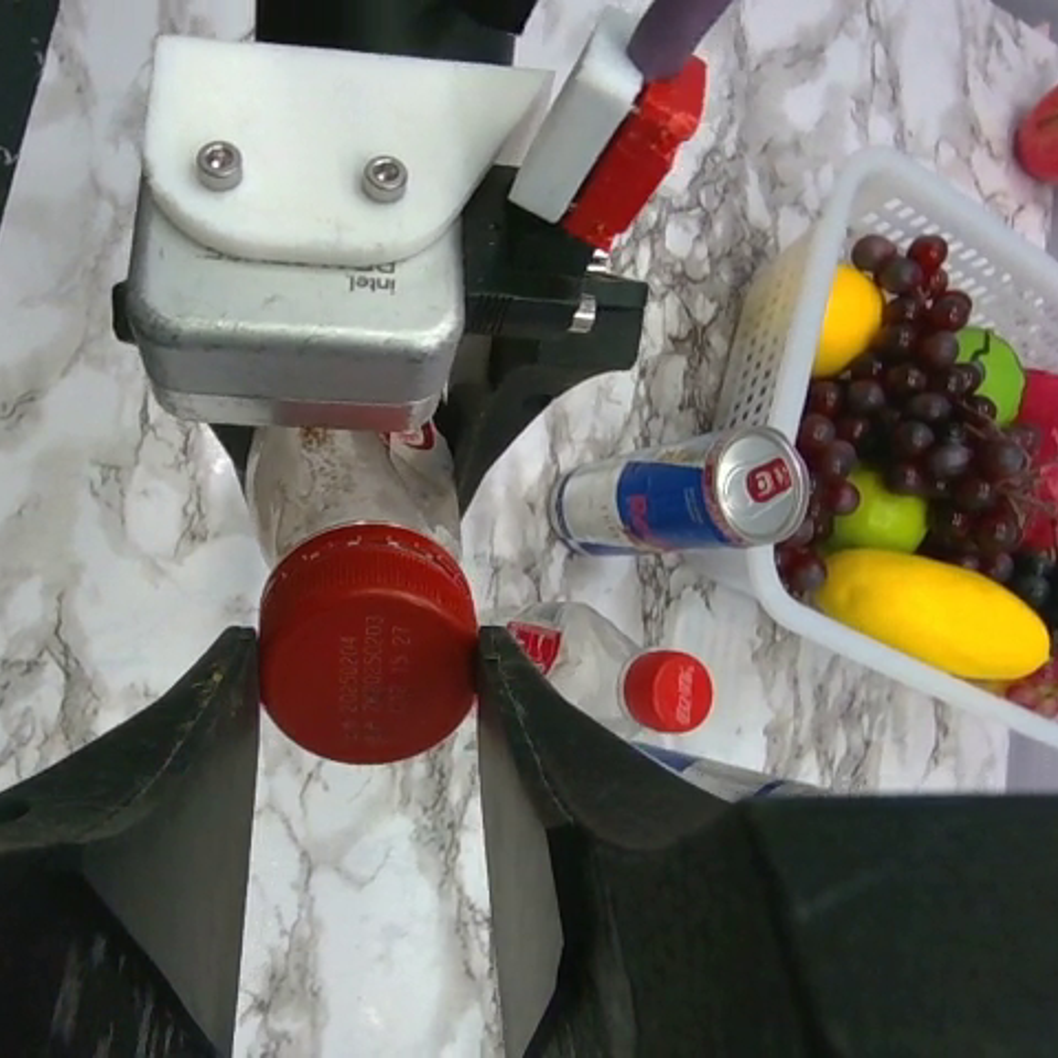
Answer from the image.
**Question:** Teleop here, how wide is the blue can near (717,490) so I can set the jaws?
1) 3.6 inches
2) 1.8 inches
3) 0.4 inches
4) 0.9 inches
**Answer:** 2

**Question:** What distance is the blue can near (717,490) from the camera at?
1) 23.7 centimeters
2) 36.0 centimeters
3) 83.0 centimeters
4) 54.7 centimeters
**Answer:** 2

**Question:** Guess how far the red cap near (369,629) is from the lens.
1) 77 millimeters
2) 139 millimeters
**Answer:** 2

